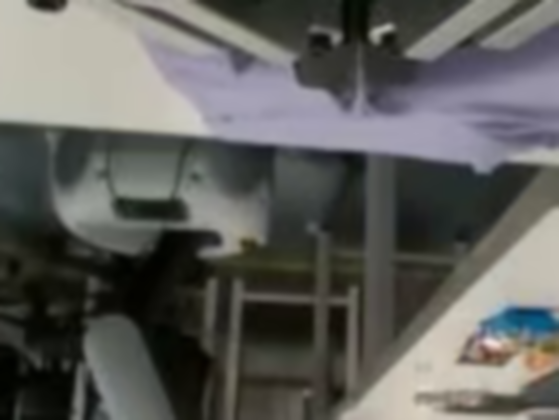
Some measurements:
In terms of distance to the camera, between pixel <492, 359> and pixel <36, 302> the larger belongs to pixel <36, 302>.
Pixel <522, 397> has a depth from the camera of 1.45 meters.
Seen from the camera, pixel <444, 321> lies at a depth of 1.00 meters.
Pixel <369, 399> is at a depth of 1.62 meters.
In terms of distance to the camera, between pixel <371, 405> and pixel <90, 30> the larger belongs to pixel <371, 405>.
